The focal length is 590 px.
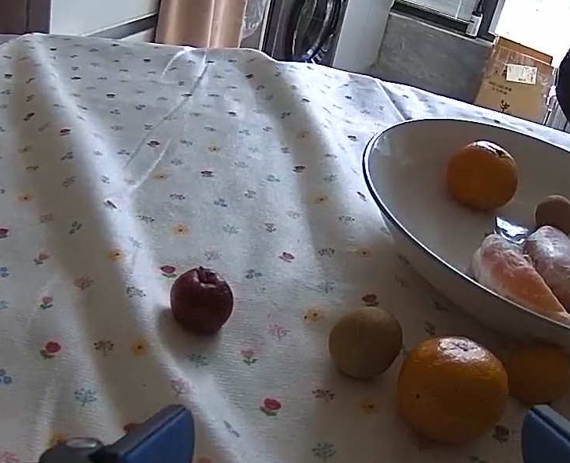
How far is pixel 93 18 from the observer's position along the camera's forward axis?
0.96 m

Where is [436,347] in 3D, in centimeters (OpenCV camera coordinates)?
(5.1, 3.9, 18.8)

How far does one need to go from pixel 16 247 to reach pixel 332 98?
0.29m

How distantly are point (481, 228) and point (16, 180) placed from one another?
0.25 metres

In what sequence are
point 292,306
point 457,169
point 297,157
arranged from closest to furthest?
point 292,306 → point 457,169 → point 297,157

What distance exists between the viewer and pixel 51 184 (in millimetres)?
275

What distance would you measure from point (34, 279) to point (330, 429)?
13.2 centimetres

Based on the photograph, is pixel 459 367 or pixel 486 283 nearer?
pixel 459 367

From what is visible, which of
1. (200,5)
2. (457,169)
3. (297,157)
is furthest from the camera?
(200,5)

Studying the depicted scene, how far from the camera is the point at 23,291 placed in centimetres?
21.5

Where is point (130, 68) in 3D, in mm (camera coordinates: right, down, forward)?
(-124, -129, 438)

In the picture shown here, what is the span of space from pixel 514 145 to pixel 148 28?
95.7 cm

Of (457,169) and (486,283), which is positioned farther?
(457,169)

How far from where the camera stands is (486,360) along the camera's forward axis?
0.18 m

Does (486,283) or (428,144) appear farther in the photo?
(428,144)

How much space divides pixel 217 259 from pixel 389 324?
8.8 centimetres

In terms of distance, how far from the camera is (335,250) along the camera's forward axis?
0.27m

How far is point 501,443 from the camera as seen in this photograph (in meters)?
0.19

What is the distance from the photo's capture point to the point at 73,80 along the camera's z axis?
0.40 meters

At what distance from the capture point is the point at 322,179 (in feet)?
1.06

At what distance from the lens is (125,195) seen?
0.922 feet

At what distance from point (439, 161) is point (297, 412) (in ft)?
0.64

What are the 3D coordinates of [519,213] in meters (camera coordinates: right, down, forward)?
(0.140, -0.012, 0.330)
